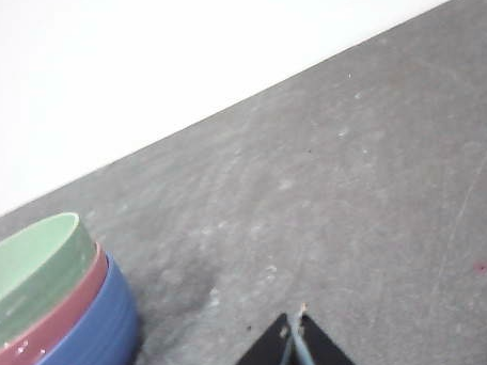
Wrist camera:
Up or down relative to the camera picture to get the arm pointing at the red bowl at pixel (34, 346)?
down

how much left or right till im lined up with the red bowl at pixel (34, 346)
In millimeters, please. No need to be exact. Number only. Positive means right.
-152

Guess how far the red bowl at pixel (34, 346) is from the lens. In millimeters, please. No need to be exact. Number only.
286

